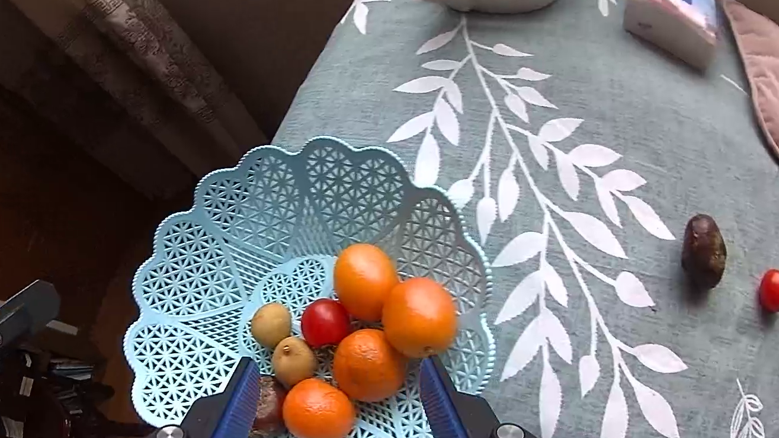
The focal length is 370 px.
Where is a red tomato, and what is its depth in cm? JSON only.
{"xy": [324, 322], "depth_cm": 20.2}
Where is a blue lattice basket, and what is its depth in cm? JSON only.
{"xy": [265, 230], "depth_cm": 24.7}
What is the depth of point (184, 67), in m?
0.708
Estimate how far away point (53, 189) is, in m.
1.177
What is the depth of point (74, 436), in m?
0.804
